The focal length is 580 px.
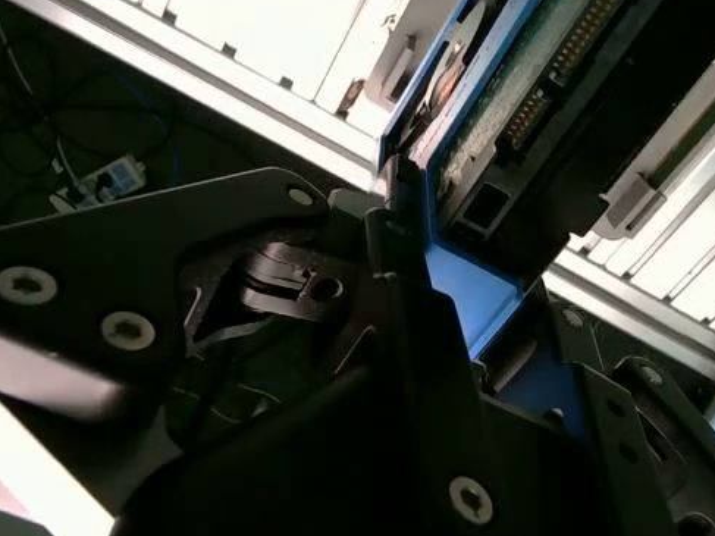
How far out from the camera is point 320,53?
0.362 meters

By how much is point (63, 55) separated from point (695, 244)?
1.232 meters

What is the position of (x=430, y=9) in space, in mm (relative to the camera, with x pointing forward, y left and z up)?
(334, -43, 151)

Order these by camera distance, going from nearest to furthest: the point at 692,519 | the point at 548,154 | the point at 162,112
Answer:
the point at 692,519 < the point at 548,154 < the point at 162,112

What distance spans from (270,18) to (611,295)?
310 mm

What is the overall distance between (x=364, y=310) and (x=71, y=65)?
132.6 cm

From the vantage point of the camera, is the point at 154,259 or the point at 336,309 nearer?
the point at 154,259

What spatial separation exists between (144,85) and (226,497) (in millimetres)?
1298

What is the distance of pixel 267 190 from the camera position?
0.358 feet

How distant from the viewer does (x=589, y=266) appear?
418mm

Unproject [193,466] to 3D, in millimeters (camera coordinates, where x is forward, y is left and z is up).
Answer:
(65, 18, -22)

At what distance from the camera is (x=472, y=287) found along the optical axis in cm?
13.2

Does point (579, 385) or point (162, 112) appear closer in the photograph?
point (579, 385)

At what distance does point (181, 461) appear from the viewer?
0.215ft

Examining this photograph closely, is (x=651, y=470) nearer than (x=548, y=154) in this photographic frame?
Yes

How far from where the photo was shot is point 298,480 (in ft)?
0.224

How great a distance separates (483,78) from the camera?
146 mm

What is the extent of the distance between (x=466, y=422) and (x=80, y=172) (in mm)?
1416

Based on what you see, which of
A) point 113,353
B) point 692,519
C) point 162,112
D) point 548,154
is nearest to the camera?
point 113,353

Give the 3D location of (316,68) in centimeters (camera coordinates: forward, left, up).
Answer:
(36.7, 2.6, 12.6)

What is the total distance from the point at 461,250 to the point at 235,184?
0.177 ft

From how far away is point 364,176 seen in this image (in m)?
0.398

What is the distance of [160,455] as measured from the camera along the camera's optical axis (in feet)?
0.233
